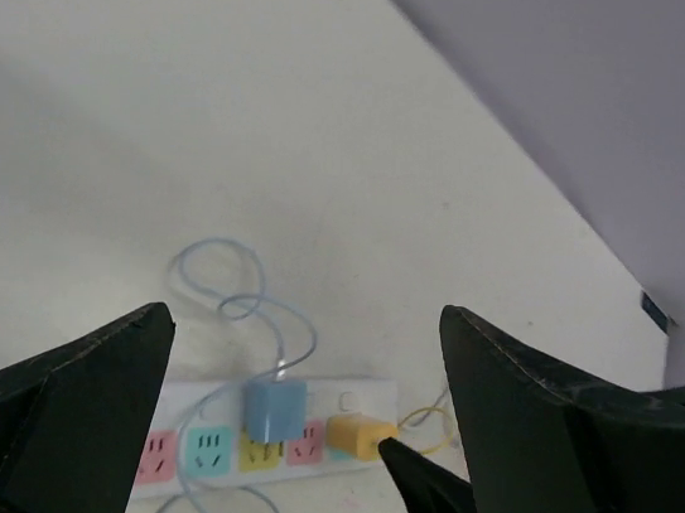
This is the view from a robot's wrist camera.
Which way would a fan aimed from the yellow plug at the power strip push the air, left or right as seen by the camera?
left
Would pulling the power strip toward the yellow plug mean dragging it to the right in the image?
yes
